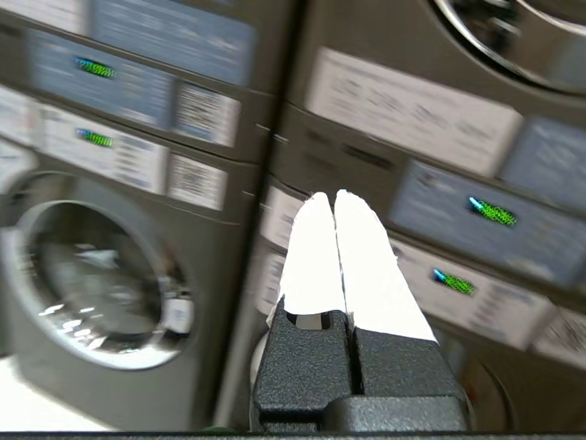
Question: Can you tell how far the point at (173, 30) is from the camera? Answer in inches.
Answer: Estimated at 25.3 inches.

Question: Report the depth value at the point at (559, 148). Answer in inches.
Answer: Close to 20.2 inches.

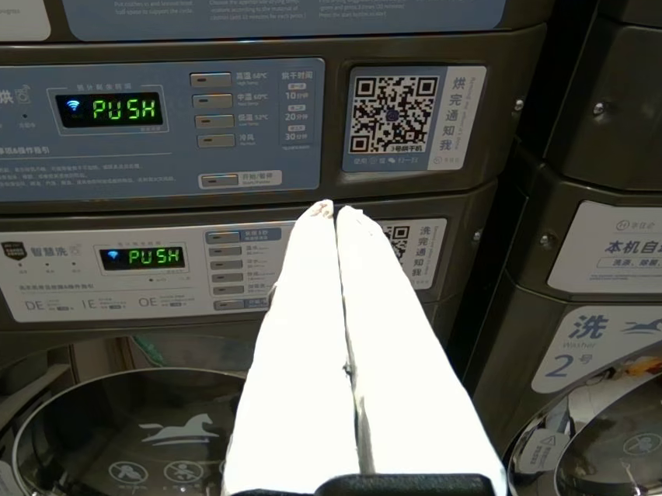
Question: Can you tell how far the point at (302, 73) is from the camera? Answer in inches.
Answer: Estimated at 13.9 inches.

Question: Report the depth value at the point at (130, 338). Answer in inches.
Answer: Close to 19.6 inches.

